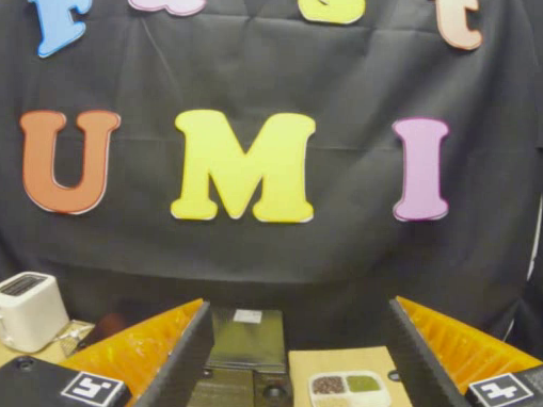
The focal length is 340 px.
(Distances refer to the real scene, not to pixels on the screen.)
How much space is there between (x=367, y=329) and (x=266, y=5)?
1111 mm

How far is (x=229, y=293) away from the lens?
892mm

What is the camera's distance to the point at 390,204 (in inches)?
34.36

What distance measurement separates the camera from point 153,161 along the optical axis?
2.849 feet

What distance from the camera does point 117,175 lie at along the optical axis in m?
0.868

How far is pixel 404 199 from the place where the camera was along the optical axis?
34.26 inches

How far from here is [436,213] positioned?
2.866ft

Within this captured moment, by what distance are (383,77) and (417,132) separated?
20.0 centimetres

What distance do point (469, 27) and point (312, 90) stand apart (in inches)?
24.06

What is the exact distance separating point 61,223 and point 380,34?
3.698ft

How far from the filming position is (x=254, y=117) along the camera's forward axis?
0.866 metres

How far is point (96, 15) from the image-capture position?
0.810 m

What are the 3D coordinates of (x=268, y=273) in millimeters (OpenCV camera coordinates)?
(-11, 211, 890)

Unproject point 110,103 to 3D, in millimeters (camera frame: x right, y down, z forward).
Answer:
(-459, -304, 848)

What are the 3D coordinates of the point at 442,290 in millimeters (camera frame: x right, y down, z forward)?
(498, 311, 906)

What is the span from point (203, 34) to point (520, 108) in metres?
1.019

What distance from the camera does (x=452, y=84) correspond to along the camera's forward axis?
2.782ft

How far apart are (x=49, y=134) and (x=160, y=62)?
420 millimetres
